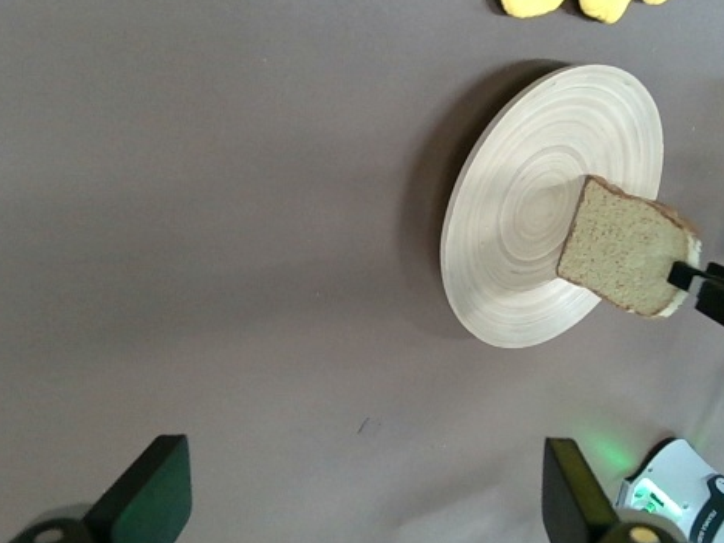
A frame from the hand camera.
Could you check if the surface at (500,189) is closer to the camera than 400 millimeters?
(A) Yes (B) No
B
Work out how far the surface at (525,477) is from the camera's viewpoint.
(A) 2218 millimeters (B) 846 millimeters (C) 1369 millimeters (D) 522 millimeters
B
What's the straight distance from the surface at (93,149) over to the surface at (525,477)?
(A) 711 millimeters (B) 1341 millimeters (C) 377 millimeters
A
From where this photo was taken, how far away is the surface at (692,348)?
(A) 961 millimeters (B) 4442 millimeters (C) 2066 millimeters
A
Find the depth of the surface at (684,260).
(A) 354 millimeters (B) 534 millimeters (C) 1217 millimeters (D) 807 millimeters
B
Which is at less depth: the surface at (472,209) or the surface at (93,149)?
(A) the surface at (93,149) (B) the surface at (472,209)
A
